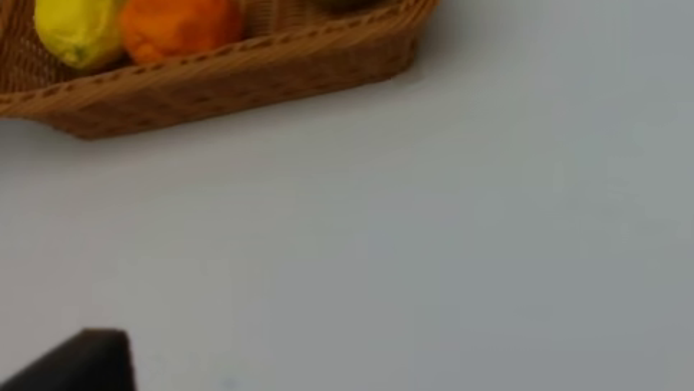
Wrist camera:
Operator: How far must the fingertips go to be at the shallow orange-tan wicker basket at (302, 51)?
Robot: I'd put it at 39.5 centimetres.
